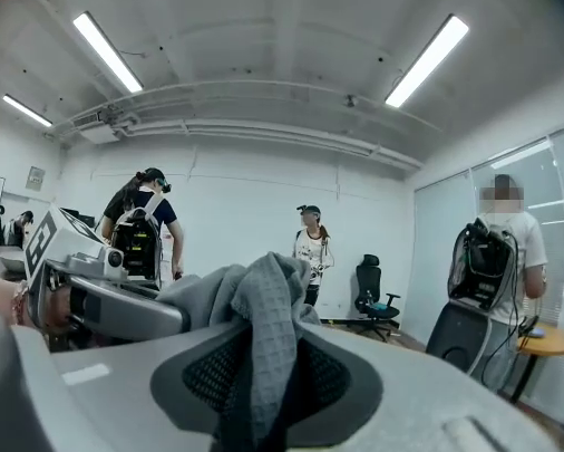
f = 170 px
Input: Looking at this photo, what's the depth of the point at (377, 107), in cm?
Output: Approx. 214.0 cm.
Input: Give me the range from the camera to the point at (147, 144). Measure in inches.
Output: Approx. 96.5 in.
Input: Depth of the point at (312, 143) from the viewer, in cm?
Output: Approx. 228.7 cm.
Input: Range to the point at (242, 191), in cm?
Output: Approx. 247.2 cm.
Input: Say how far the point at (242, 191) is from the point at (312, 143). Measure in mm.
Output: Approx. 1240 mm.
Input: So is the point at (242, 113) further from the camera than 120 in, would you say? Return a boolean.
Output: False
